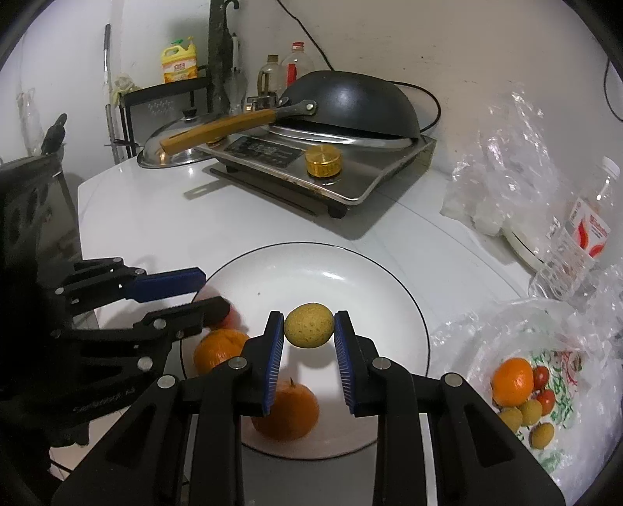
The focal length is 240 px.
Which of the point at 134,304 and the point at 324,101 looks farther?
the point at 324,101

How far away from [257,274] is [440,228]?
0.896 feet

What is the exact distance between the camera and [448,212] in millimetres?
353

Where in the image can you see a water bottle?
(580, 234)

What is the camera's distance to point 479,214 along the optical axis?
306mm

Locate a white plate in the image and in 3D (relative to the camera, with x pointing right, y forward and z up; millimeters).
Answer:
(312,273), at (4, 218, -17)

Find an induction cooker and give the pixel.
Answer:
(312, 164)

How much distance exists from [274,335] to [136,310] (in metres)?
0.176

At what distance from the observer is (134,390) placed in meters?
0.064

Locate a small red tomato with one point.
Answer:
(232,317)

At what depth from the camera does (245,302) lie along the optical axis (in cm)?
19.7

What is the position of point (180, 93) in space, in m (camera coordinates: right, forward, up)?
(-0.501, 0.683, 0.634)

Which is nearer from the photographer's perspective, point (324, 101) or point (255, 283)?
point (255, 283)

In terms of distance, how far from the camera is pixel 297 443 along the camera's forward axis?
0.106 metres

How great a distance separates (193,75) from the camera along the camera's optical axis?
66.5 cm

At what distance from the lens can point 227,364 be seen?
0.250 feet

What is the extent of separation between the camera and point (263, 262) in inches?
8.30

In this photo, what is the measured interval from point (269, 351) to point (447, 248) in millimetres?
287

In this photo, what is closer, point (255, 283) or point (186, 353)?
point (186, 353)

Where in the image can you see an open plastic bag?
(477,347)

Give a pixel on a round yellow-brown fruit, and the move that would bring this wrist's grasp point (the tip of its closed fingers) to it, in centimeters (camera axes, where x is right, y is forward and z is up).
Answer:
(308, 325), offset (-0.1, -2.0, 0.3)

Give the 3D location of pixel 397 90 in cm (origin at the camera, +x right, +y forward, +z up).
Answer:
(17.2, 35.8, 31.5)

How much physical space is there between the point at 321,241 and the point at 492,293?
22.6cm
